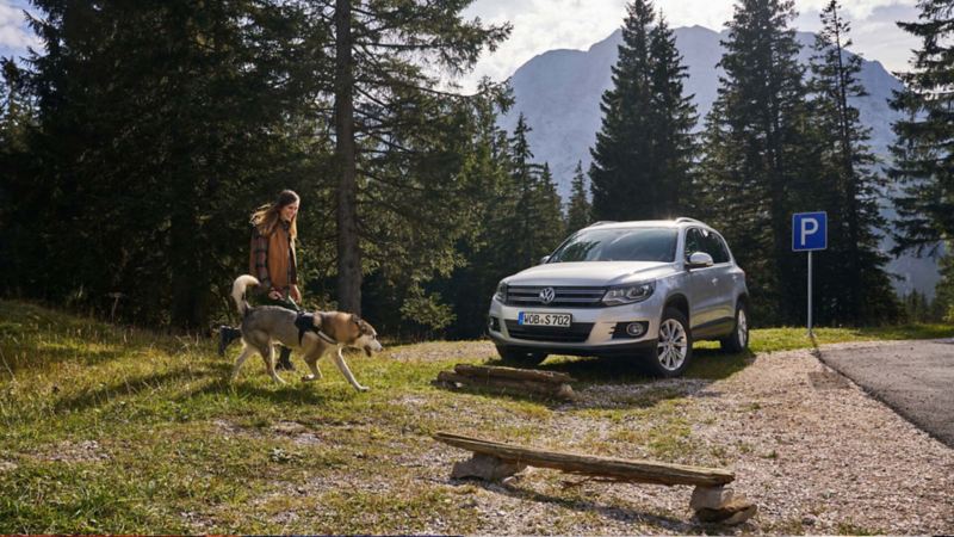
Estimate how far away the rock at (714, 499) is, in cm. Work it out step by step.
Edges: (690, 498), (732, 498)
Physical size ≈ 25.4 cm
Size in the image = 732 - 690 = 42 px
Focal length ≈ 660 px
Distance = focal length · physical size / size in the image = 660 · 25.4 / 42 = 399.1 cm
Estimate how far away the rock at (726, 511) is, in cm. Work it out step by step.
Edges: (697, 520), (756, 504)
Physical size ≈ 36.2 cm
Size in the image = √((756 - 697)² + (520 - 504)²) = 61 px
Distance = focal length · physical size / size in the image = 660 · 36.2 / 61 = 391.7 cm
